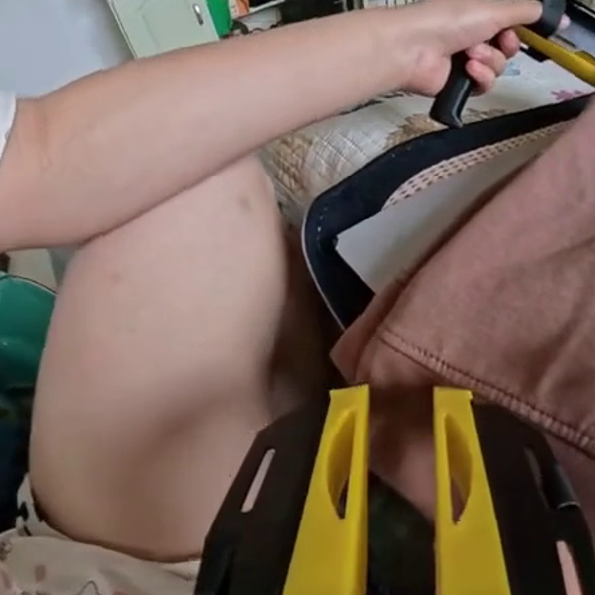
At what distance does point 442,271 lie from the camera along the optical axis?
173mm

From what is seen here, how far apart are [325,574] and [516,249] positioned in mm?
175

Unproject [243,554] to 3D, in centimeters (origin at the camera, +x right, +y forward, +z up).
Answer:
(-1.4, 6.4, -4.9)

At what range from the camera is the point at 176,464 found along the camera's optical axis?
0.197 m

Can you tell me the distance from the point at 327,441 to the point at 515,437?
0.158ft

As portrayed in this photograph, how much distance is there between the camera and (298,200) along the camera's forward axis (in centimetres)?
36.8

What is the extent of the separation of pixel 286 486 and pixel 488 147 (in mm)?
301

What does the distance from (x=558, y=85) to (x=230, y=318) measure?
16.97 inches

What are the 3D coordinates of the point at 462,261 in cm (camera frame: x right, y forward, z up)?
(7.9, 17.5, 2.0)

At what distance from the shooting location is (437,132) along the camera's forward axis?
11.76 inches

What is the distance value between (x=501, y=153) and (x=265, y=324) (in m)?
0.211

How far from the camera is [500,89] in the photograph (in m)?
0.356

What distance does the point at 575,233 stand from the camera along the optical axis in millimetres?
168

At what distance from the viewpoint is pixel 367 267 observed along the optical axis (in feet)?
0.717

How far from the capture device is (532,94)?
338mm

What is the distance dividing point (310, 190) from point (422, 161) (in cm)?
10.8

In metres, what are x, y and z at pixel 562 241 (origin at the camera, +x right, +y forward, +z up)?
(0.134, 0.168, 0.037)

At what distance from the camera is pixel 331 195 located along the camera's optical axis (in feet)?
0.911
